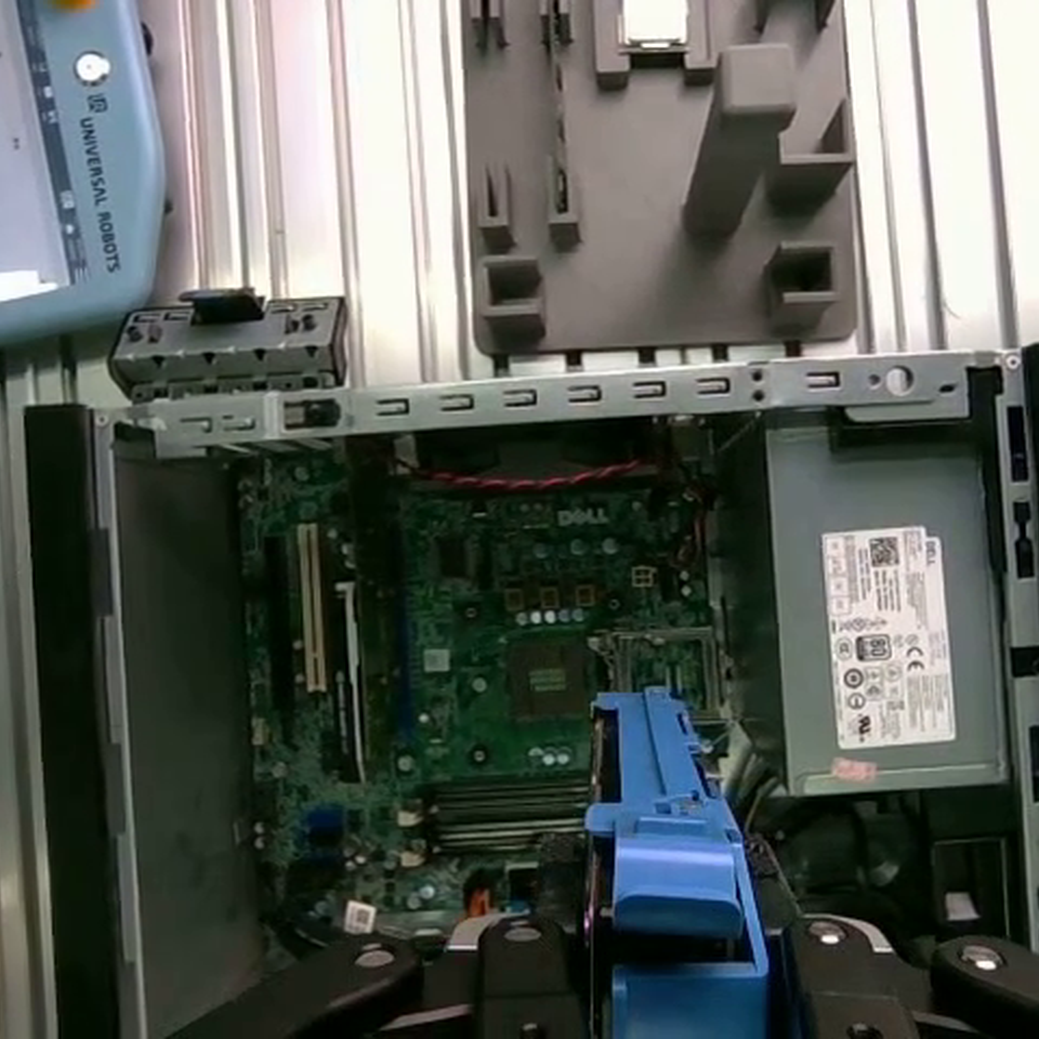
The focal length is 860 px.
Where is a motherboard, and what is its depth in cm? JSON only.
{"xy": [440, 628], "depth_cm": 44.6}
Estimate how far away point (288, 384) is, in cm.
34.1
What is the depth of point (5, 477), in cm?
46.5
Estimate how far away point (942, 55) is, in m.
0.470
